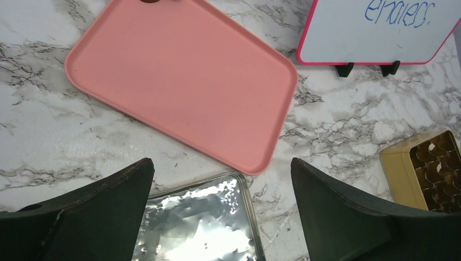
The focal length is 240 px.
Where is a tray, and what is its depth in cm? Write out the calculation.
Position in the image: (179, 81)
Edge pixels: (95, 21), (285, 118)
Span in pixels = sqrt((285 - 95)^2 + (118 - 21)^2) = 213 px
True span ≈ 31.1 cm
Distance = focal length * true span / span in pixels = 240 * 31.1 / 213 = 35.0 cm
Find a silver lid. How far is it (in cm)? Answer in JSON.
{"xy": [200, 228], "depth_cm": 31.8}
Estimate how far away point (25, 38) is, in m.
0.279
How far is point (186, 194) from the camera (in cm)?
31.8
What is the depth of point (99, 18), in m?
0.309
